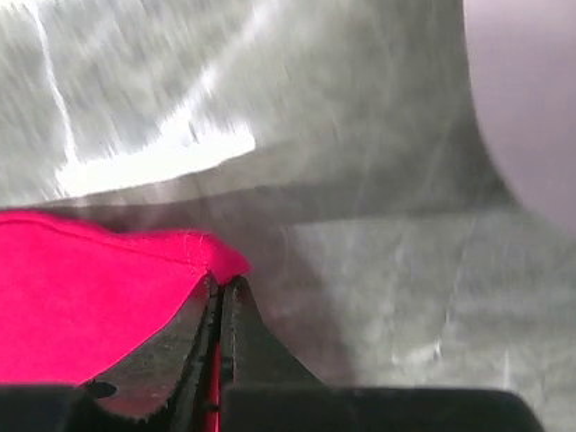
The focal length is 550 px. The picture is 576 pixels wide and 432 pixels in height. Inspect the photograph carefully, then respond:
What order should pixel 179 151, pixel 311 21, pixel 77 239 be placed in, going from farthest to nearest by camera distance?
pixel 77 239, pixel 179 151, pixel 311 21

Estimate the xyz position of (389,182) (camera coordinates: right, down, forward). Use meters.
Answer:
(0.027, -0.009, 0.153)

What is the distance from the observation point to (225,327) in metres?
0.10

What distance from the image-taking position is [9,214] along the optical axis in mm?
178

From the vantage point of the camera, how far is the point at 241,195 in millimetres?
162

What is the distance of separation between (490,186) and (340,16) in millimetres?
60

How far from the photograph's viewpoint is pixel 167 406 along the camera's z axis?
67 mm

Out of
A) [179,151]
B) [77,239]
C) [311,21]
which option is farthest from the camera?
[77,239]

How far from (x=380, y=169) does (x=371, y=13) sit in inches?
1.62

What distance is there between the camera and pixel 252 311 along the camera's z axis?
115mm

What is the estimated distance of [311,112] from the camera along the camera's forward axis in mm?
146

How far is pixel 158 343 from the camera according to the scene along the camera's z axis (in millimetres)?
95

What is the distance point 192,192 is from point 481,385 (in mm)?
115

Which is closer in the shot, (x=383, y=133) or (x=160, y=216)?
(x=383, y=133)

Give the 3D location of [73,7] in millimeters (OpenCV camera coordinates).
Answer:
(-56, -55, 140)

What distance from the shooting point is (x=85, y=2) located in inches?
5.47

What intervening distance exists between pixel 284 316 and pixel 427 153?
7.3 centimetres

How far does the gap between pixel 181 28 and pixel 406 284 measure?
9.8cm

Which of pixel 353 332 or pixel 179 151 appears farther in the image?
pixel 353 332

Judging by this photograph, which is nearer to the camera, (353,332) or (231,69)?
(231,69)

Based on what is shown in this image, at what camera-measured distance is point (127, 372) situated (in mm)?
81

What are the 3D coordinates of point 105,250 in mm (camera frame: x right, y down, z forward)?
(-61, 12, 180)

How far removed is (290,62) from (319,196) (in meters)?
0.04
